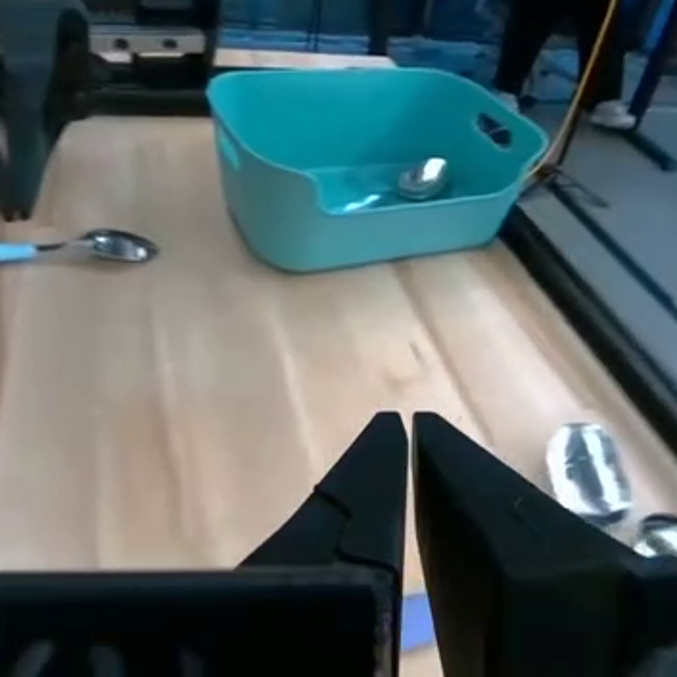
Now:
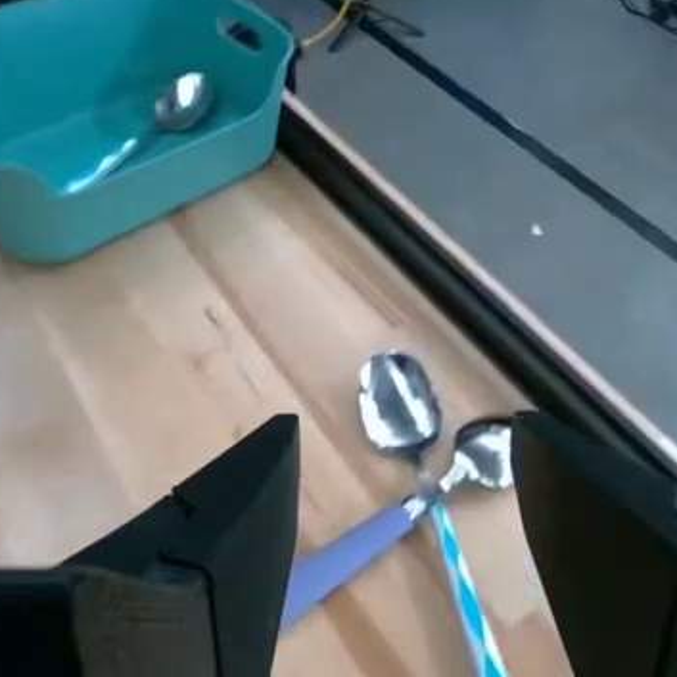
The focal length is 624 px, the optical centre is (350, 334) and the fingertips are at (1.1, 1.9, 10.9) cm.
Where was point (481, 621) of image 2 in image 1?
out of view
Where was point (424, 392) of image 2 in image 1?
[615, 468]
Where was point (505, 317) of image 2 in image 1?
out of view
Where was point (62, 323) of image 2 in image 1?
[285, 320]
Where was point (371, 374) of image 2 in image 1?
[563, 438]
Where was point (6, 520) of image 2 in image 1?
[206, 463]
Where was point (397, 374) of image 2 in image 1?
[592, 443]
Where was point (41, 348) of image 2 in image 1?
[264, 334]
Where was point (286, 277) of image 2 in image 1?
[488, 336]
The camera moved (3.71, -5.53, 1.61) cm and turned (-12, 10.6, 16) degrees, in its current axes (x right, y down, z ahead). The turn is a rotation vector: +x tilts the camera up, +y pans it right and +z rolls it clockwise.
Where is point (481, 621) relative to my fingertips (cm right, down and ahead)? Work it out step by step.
In image 1: out of view, so can't triangulate
Estimated depth ≈ 23.7 cm
Right of the camera = (x - centre x) * depth / focal length = (481 - 350) * 23.7 / 624 = 5.0 cm
Down from the camera = (y - centre y) * depth / focal length = (621 - 334) * 23.7 / 624 = 10.9 cm
Offset = (right, down, depth) - fingertips = (5.0, 10.9, 23.7) - (1.1, 1.9, 10.9) = (3.9, 9.0, 12.8) cm
Would the fingertips close on that exact spot? no
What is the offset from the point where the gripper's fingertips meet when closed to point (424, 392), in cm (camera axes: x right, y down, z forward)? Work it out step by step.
In image 1: (615, 468)
Lens distortion: small
Without the rotation = (615, 468) rotated by (12, -10.6, -16) degrees = (493, 276)
Disparity in y = 276 - 392 = -116 px
Pixels from centre = 276 - 334 = -58 px
Depth = (focal length * move down - pixels from centre * move ahead) / disparity = (624 * (-5.53) - (-58) * 1.61) / (-116) = (-3450.72 - (-93.38)) / (-116) = -3357.34 / (-116) = 28.9 cm
Right of the camera = (x - centre x) * depth / focal length = (424 - 350) * 28.9 / 624 = 3.4 cm
Down from the camera = (y - centre y) * depth / focal length = (392 - 334) * 28.9 / 624 = 2.7 cm
Offset = (right, down, depth) - fingertips = (3.4, 2.7, 28.9) - (1.1, 1.9, 10.9) = (2.3, 0.8, 18.0) cm
Would the fingertips close on that exact spot? no
